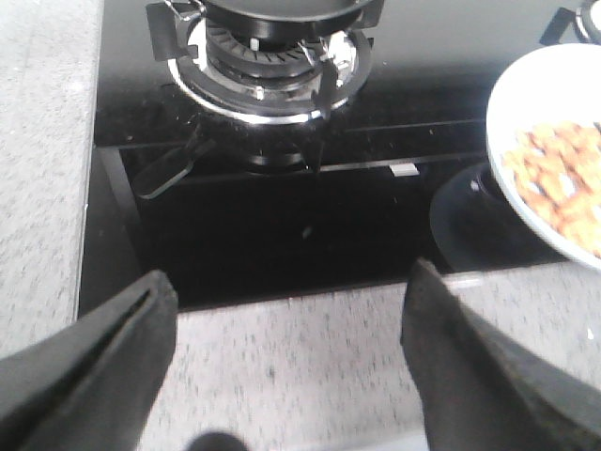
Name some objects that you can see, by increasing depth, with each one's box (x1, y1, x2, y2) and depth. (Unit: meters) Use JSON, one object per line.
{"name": "white bowl", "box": [486, 44, 601, 271], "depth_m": 0.344}
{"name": "black gas stove", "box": [80, 0, 583, 314], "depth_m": 0.358}

